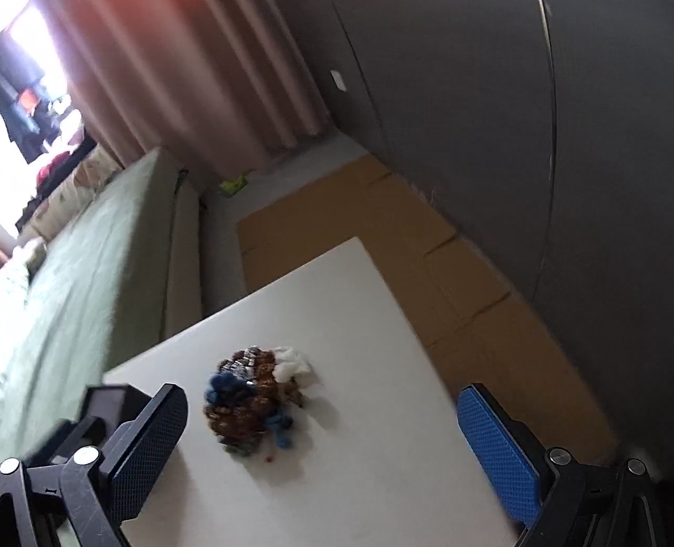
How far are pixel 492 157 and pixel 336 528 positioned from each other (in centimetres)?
63.3

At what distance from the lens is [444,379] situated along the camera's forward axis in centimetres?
65.8

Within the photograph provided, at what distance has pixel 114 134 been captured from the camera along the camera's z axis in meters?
1.217

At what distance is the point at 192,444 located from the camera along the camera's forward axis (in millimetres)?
274

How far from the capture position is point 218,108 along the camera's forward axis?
1296 millimetres

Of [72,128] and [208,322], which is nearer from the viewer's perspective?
[208,322]

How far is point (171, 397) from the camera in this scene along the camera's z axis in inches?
3.46

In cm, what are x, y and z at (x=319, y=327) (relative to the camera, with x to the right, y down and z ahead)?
(-1.7, 5.3, 31.5)

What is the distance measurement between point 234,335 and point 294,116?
143.5cm

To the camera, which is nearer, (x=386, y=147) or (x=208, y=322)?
(x=208, y=322)

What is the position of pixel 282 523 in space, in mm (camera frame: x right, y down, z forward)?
(-41, 199, 199)

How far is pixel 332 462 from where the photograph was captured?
0.736 feet

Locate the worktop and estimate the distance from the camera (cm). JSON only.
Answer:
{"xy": [342, 500], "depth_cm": 20.1}

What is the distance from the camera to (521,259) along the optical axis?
2.079 feet

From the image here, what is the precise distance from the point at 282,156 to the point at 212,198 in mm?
444

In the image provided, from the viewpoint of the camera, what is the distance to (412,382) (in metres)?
0.244

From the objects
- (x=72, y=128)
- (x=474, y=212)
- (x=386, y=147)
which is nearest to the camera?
(x=474, y=212)

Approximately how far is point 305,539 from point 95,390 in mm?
314
